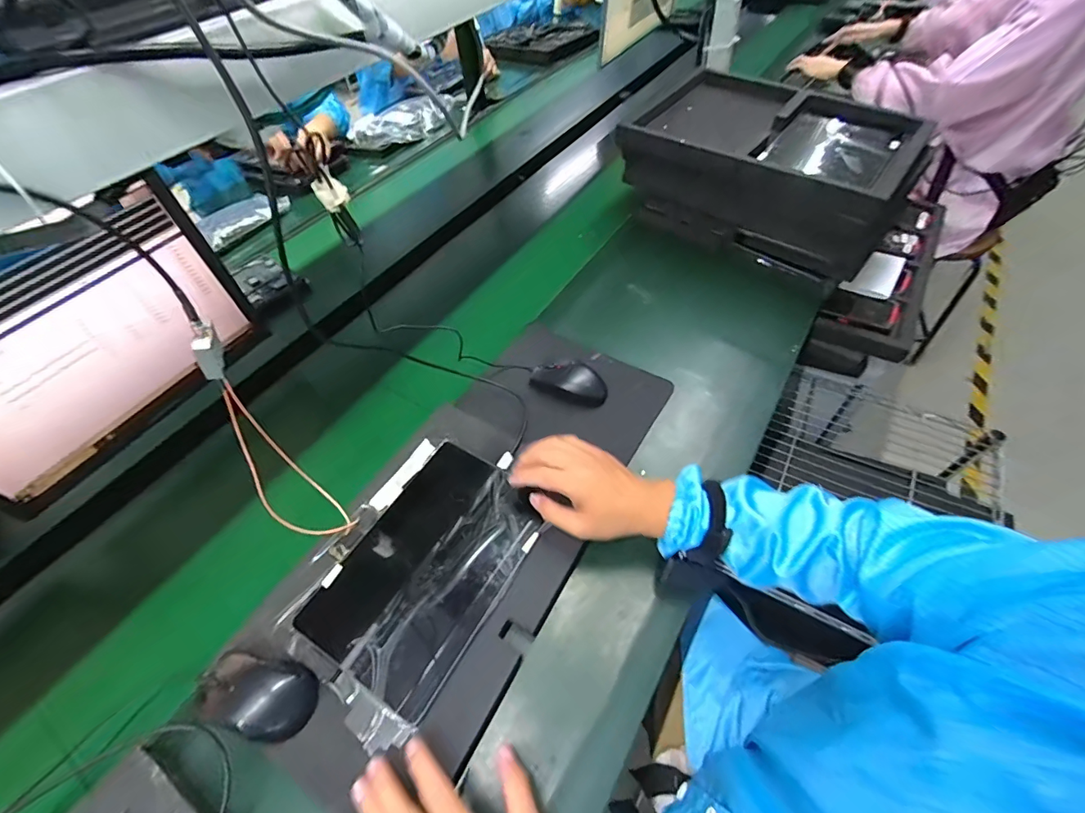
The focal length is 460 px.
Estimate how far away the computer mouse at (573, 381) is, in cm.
66.6
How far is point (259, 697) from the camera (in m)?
0.41
